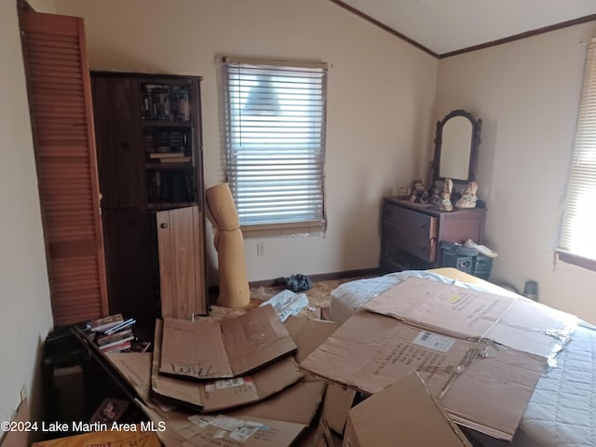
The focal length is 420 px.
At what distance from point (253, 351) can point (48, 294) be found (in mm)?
1154

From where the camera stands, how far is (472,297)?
1739 millimetres

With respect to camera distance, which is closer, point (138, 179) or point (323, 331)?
point (323, 331)

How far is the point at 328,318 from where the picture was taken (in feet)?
7.81

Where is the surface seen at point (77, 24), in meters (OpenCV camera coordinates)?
(-1.02, -0.92, 1.93)

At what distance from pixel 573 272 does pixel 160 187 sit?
118 inches

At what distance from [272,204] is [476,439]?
2794mm

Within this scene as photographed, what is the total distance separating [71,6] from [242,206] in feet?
6.34

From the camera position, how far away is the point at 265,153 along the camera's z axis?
3.63 metres

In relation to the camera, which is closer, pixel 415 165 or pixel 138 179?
pixel 138 179

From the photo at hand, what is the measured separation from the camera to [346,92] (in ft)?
12.4

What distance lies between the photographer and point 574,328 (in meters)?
1.60

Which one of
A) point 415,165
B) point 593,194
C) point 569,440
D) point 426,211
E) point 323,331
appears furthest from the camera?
point 415,165

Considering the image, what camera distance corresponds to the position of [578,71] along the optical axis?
9.07 ft

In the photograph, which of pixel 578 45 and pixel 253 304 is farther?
pixel 253 304

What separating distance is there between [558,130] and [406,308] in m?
2.18

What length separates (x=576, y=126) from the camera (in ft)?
9.14

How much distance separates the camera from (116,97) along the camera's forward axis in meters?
2.83

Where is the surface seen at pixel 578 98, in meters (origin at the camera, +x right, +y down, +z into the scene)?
(1.87, -0.84, 2.77)

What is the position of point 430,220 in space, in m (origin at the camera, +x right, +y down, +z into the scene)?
(1.08, -0.03, 3.37)

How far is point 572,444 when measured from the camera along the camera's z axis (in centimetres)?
107

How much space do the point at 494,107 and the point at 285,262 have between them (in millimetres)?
2221

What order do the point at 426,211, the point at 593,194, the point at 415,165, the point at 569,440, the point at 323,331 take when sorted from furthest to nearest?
1. the point at 415,165
2. the point at 426,211
3. the point at 593,194
4. the point at 323,331
5. the point at 569,440
